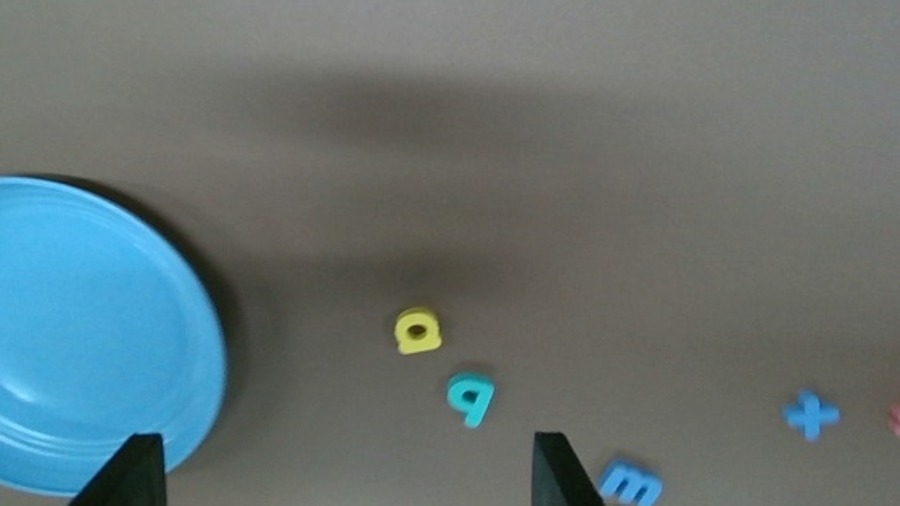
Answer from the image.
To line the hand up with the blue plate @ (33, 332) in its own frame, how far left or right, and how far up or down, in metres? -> left by 0.196 m, down by 0.025 m
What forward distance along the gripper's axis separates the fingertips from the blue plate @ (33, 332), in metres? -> 0.191 m
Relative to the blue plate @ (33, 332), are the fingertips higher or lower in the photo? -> lower
